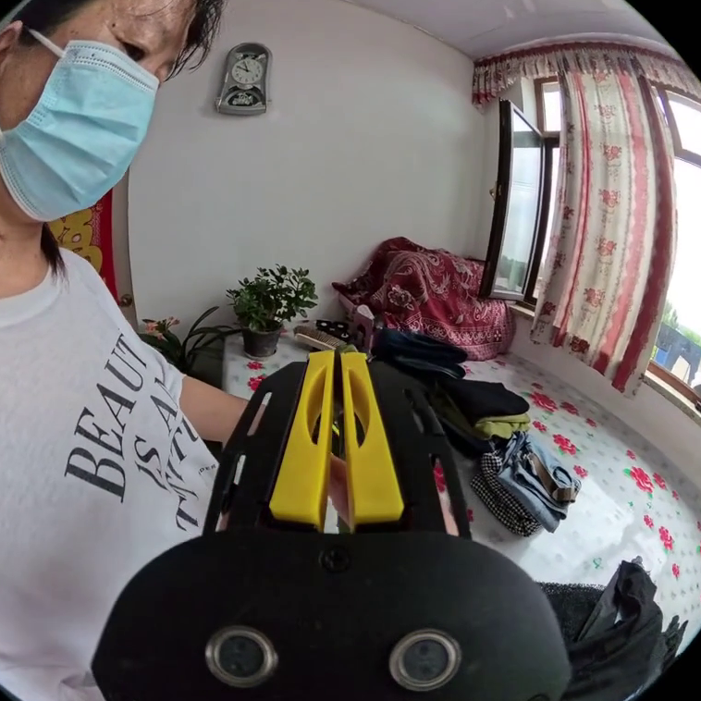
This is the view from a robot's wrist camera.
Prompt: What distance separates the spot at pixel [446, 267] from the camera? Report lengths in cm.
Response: Its depth is about 160.1 cm.

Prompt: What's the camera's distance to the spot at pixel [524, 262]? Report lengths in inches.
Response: It's about 70.7 in away.

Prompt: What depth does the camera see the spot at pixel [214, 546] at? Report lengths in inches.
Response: Roughly 1.7 in from the viewpoint.

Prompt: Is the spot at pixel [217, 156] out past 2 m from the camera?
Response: no

